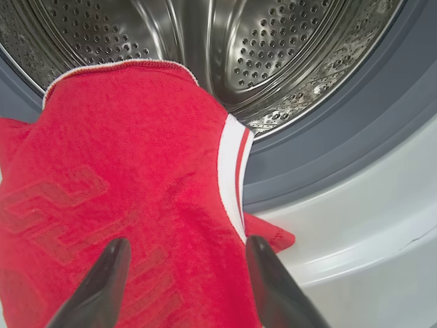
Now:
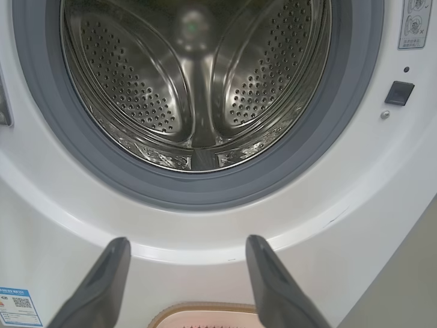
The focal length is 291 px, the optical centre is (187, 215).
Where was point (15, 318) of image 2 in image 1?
out of view
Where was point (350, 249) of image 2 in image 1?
[432, 287]
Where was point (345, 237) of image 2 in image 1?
[428, 269]
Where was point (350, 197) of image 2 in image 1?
out of view
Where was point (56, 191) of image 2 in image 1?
out of view
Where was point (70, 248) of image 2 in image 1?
out of view
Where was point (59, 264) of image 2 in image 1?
out of view
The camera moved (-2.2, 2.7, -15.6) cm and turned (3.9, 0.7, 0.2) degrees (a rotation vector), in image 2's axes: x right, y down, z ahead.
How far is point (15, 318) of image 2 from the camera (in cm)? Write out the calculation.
Match in image 1: out of view, so can't triangulate
Depth ≈ 47.7 cm
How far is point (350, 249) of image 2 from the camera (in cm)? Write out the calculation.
Match in image 1: (432, 287)
Lens distortion: too large to triangulate
Depth ≈ 37.3 cm
